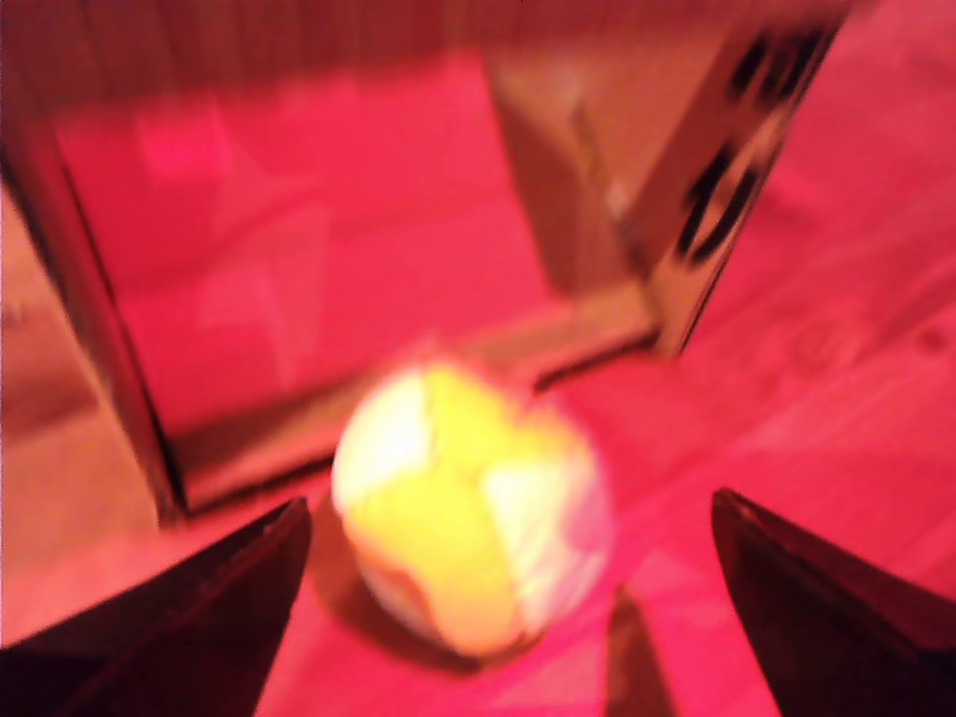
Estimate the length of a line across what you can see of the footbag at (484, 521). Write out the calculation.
Actual size ≈ 5.5 cm
Edge pixels: (337, 452), (599, 575)
Apparent size = √((599 − 337)² + (575 − 452)²) = 289 px
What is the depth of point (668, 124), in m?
0.174
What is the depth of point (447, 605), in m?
0.113
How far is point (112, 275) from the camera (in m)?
0.148
